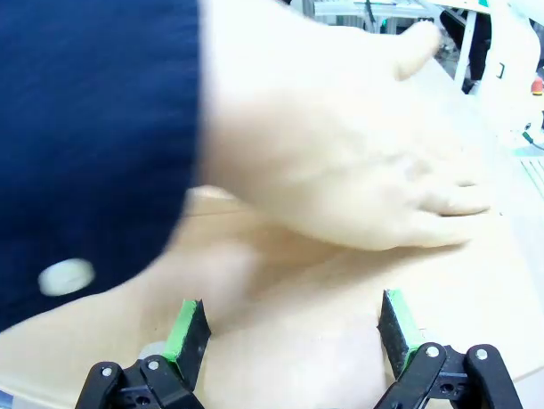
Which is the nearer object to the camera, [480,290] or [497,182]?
[480,290]

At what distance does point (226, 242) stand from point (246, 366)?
73 millimetres

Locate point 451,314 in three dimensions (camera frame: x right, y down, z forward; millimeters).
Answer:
(92, 56, 141)

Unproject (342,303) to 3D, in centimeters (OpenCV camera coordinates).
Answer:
(3.5, 4.9, 15.4)

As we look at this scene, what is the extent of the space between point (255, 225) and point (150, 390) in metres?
0.116

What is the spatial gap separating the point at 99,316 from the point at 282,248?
0.367 feet

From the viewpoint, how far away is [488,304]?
0.141 m

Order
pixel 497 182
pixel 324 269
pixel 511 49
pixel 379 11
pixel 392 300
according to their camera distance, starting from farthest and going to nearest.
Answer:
pixel 379 11
pixel 511 49
pixel 497 182
pixel 324 269
pixel 392 300

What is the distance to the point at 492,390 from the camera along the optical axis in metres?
0.070

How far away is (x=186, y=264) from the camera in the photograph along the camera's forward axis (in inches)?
6.95

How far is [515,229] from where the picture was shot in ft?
0.942

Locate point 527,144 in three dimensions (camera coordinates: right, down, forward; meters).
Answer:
(0.569, -0.133, 0.551)

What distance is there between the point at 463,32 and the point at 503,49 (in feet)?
4.733

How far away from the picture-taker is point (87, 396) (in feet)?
0.265

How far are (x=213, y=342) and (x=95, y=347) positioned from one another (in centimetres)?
6.7

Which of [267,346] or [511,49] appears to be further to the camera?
[511,49]

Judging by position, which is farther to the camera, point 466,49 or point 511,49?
point 466,49

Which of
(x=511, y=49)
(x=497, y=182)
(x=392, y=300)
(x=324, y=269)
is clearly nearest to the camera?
(x=392, y=300)

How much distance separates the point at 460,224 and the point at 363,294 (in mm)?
76

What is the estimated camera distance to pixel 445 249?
0.548 ft

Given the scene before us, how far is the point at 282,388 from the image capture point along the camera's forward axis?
0.129 meters

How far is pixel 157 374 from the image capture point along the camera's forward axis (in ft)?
0.310

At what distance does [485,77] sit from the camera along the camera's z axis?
53.5 centimetres
